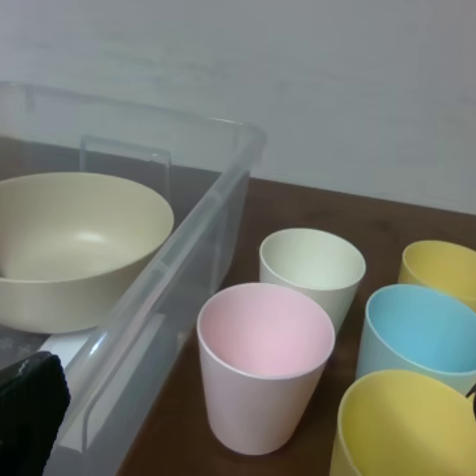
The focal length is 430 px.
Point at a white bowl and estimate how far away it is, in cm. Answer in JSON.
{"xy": [46, 239], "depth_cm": 37.7}
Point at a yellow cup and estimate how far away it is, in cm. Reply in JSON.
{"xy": [443, 266], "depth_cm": 35.1}
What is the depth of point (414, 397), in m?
0.223
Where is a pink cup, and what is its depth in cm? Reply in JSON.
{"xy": [266, 336], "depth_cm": 28.3}
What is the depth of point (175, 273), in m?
0.207
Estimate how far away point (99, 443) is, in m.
0.205
